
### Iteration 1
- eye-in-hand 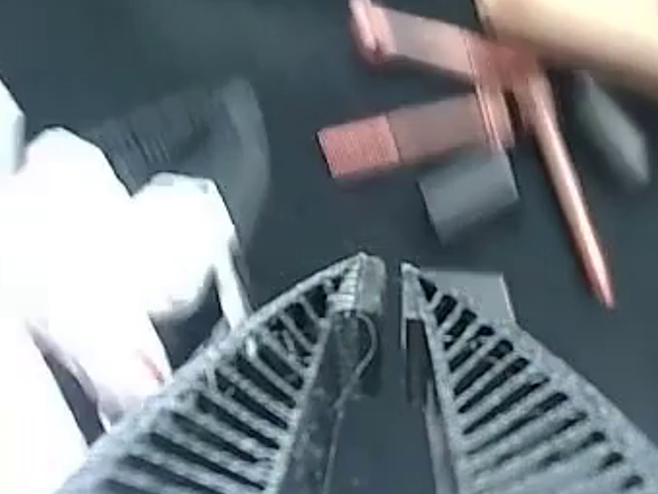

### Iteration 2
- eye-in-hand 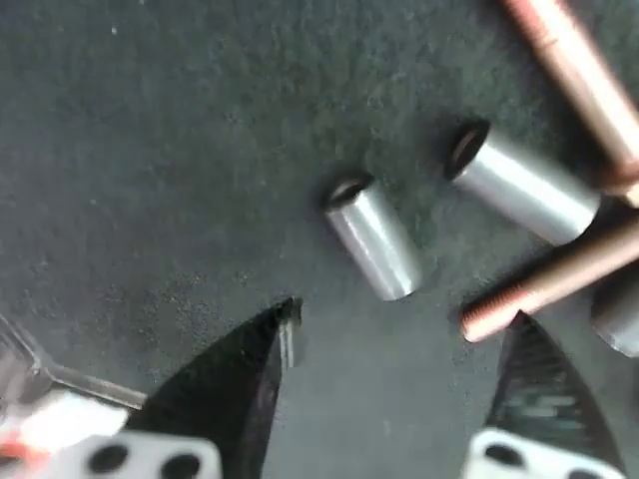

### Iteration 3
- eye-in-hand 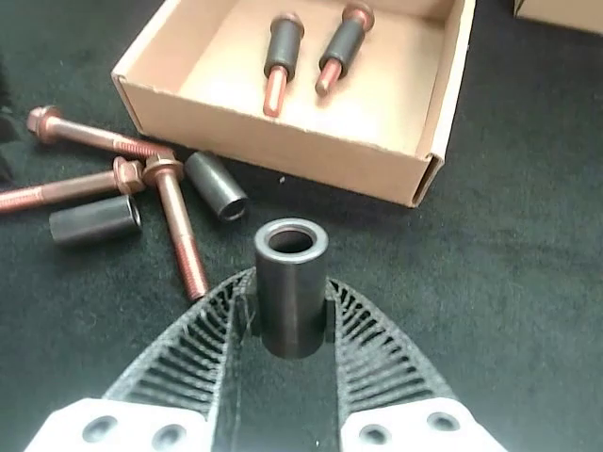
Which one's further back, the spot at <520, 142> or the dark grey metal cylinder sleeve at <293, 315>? spot at <520, 142>
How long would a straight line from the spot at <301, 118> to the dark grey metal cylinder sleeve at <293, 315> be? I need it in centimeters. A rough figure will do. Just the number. 15
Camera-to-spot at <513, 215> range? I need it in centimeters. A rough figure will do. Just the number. 22
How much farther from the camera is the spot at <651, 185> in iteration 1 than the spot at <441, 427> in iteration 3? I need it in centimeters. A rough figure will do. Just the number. 24
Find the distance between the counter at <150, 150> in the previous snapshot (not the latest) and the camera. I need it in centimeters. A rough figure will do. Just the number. 14
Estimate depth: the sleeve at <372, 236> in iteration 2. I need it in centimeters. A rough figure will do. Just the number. 14
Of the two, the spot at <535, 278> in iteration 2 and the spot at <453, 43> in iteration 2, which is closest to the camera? spot at <453, 43> in iteration 2
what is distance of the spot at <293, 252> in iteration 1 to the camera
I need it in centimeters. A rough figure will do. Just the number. 36
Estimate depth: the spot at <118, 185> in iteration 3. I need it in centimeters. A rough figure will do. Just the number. 20
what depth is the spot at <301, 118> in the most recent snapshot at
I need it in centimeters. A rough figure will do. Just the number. 24
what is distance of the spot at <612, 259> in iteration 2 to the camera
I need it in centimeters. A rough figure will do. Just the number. 13
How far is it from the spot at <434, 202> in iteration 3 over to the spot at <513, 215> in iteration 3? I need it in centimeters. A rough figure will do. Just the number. 4
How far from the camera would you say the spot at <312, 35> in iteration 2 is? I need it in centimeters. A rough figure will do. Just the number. 12
